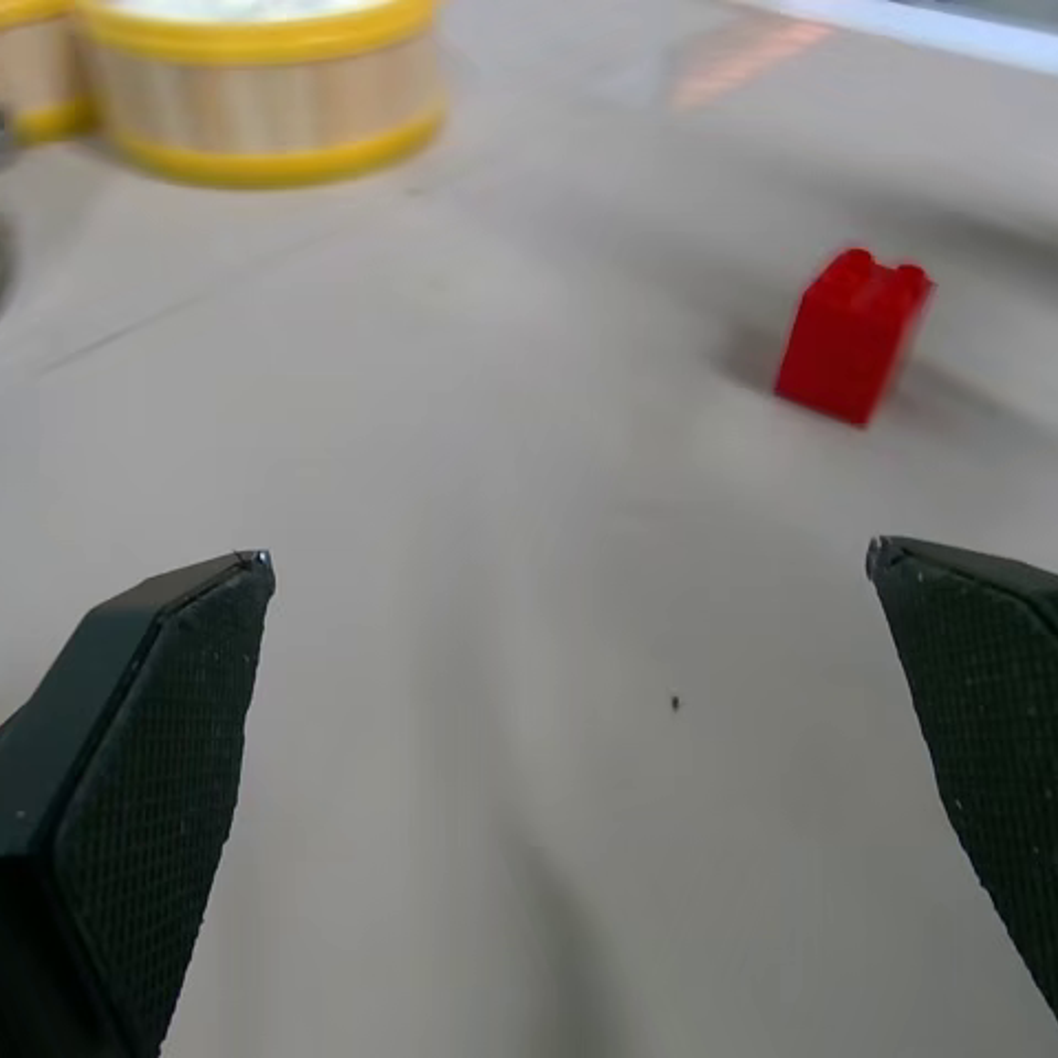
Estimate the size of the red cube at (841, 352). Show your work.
Real size: about 4.8 cm
Edges: (817, 410), (879, 262)
Apparent size = sqrt((879 - 817)^2 + (410 - 262)^2) = 160 px
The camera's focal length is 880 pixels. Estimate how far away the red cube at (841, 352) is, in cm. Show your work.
Depth = focal length * real size / apparent size = 880 * 4.8 / 160 = 26.4 cm
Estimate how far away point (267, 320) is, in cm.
33.5
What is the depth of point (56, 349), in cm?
32.0
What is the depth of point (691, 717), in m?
0.195
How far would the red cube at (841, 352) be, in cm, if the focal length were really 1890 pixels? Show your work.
Depth = focal length * real size / apparent size = 1890 * 4.8 / 160 = 56.7 cm
